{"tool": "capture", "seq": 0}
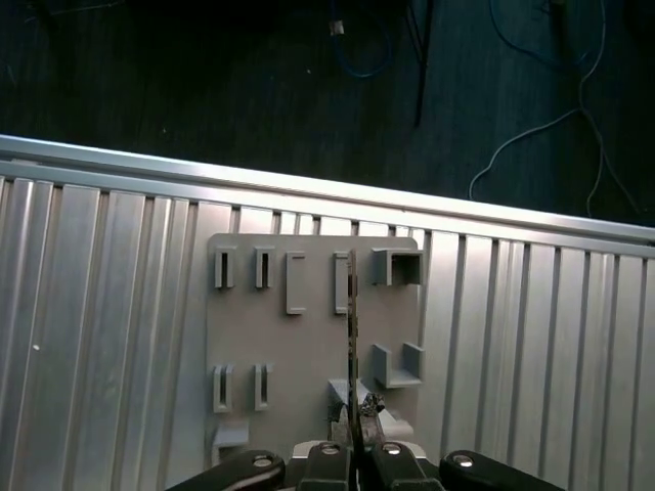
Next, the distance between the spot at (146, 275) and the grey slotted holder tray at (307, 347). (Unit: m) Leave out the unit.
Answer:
0.164
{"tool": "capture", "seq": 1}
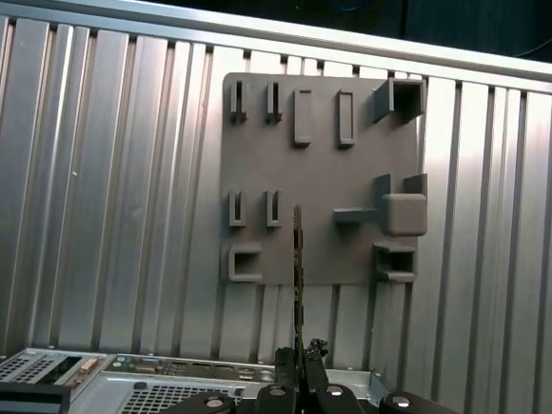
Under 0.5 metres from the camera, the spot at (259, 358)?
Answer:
yes
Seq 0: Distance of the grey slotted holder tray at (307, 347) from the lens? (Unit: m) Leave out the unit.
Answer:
0.393
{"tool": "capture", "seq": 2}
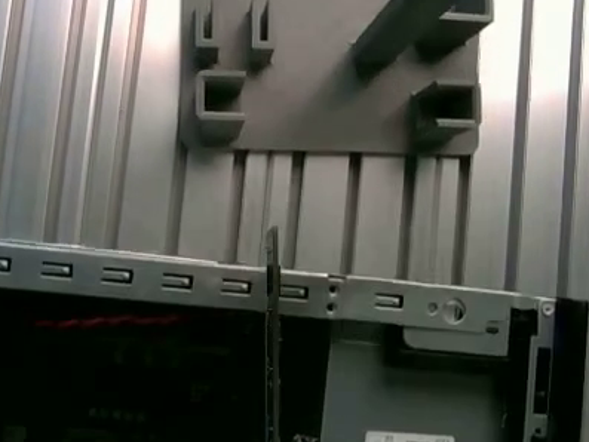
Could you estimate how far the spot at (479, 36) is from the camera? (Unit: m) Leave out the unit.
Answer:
0.436
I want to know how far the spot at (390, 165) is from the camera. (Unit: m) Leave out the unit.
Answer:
0.416
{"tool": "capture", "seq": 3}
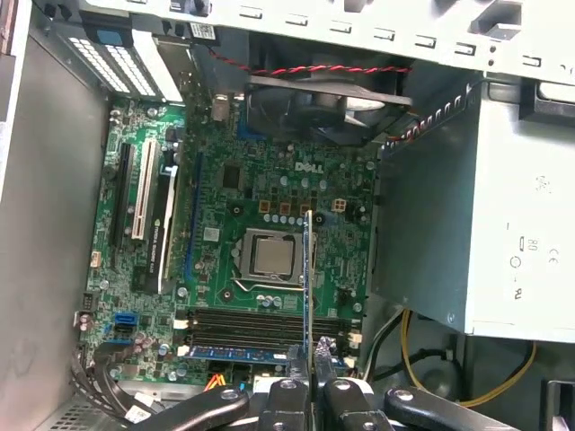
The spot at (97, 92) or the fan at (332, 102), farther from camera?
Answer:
spot at (97, 92)
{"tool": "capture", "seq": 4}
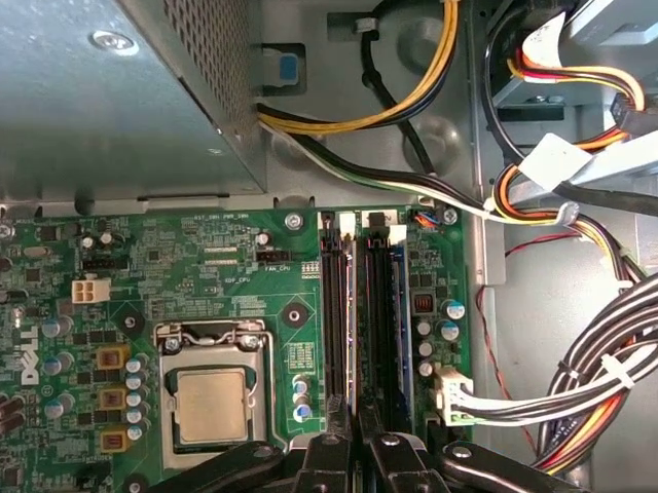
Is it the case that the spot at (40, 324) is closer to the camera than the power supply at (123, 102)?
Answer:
no
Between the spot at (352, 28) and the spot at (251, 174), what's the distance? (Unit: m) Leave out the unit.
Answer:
0.103
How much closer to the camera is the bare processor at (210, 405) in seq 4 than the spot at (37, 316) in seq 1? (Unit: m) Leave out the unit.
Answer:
0.185
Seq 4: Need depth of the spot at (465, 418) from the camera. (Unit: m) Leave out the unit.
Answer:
0.163
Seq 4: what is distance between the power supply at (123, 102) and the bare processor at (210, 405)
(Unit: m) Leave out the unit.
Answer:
0.139
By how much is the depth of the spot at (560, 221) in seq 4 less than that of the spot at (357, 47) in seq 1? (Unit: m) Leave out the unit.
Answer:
0.248
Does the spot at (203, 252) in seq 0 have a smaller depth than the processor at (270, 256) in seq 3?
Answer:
no
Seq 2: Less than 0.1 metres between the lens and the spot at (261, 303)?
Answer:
no
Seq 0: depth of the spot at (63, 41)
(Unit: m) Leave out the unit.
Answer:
1.131
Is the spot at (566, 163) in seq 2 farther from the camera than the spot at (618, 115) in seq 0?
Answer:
no
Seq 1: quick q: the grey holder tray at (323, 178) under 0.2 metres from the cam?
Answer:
no
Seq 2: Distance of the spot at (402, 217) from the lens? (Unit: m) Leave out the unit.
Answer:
0.418
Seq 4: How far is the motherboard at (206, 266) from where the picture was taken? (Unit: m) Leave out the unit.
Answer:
0.188
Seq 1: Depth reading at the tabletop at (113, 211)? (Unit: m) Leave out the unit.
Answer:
0.376
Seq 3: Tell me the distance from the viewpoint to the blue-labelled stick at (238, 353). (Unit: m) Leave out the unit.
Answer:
0.299
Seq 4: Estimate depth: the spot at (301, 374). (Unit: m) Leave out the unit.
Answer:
0.187
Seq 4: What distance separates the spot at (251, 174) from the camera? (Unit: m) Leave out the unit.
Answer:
0.158
